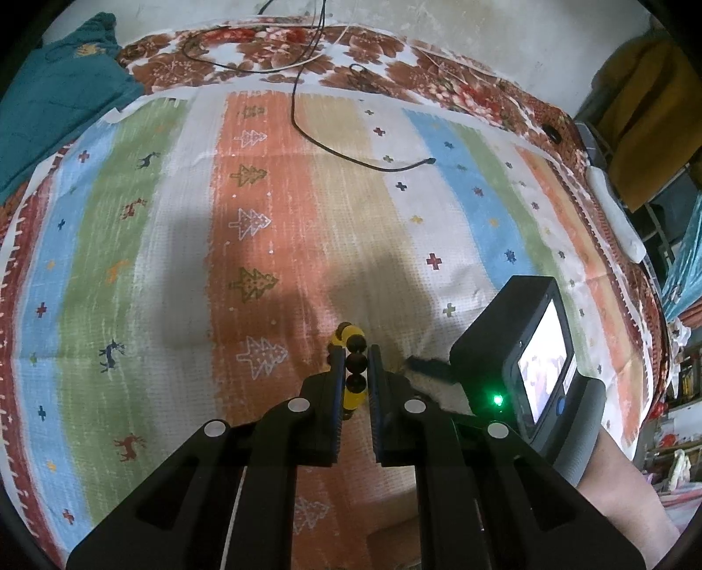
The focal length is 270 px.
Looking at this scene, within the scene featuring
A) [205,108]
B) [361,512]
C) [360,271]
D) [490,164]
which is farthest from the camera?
[490,164]

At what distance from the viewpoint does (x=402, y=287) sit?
0.27 m

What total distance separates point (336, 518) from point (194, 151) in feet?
1.35

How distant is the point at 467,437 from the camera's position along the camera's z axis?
0.216ft

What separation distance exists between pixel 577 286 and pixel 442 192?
33.0cm

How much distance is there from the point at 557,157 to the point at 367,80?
700mm

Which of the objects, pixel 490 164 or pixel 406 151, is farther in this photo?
pixel 490 164

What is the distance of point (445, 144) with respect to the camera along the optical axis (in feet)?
1.34

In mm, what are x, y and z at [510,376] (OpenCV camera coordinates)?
(61, 34, 90)

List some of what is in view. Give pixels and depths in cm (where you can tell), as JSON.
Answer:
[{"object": "green light", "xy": [498, 399], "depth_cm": 9.3}, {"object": "small lit screen", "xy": [546, 359], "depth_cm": 10.6}, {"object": "teal fabric", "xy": [52, 101]}, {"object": "thin black cable", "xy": [358, 162]}]

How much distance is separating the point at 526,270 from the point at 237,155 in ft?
1.37

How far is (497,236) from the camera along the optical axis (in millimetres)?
345

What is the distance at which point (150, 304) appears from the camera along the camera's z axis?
0.18 meters

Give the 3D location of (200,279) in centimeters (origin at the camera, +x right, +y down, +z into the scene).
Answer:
(-13.5, -0.9, 20.8)

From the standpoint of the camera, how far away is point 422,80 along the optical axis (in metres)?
0.50

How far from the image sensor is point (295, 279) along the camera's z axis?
237mm

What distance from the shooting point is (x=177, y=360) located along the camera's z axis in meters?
0.18

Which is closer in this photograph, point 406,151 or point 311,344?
point 311,344
